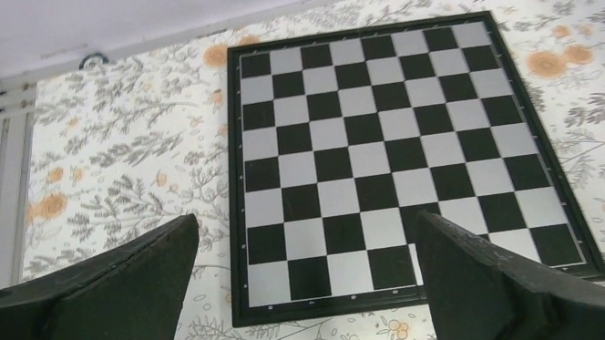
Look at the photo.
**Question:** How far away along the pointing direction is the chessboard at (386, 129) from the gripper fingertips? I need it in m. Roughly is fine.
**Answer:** The chessboard at (386, 129): 0.21 m.

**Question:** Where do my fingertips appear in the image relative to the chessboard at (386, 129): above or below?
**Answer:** The fingertips appear below the chessboard at (386, 129) in the image.

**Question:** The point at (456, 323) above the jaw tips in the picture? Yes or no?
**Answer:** No.

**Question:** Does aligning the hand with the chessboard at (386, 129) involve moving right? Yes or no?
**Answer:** Yes.

